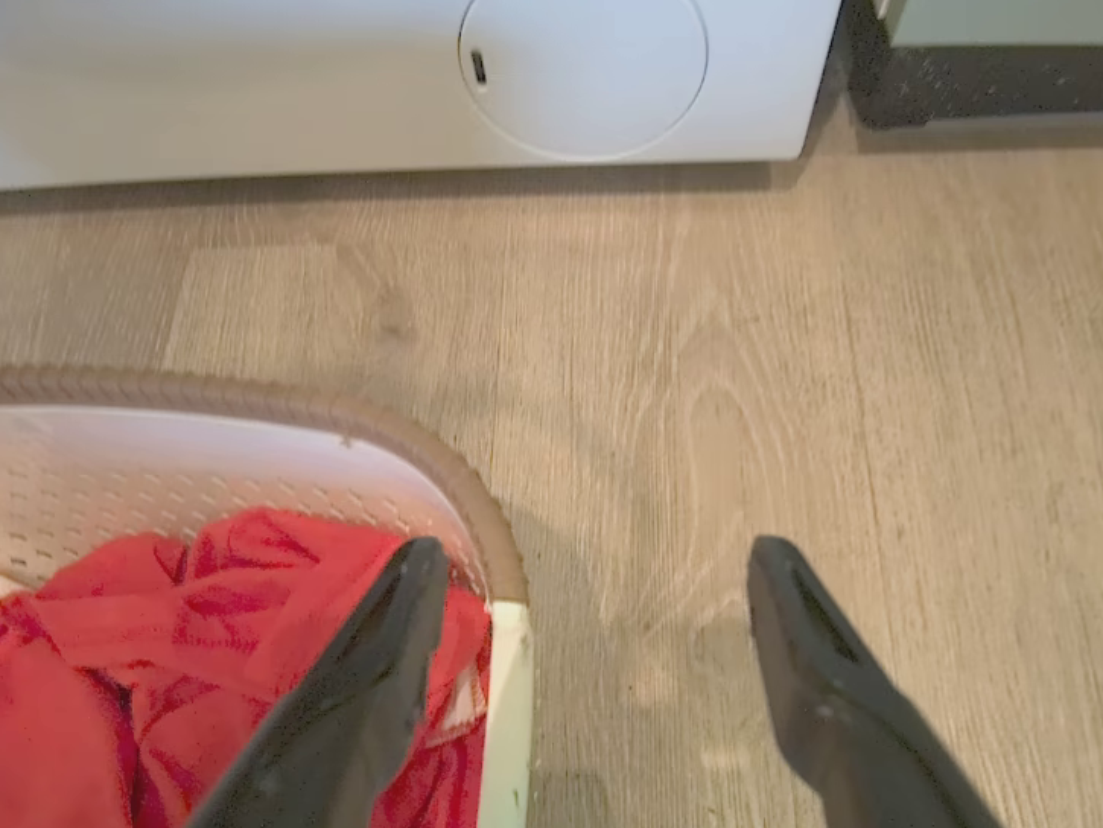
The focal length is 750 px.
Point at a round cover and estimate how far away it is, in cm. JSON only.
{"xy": [581, 52], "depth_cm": 33.5}
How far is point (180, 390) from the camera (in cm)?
22.3
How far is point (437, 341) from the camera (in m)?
0.405
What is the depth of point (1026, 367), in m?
0.381
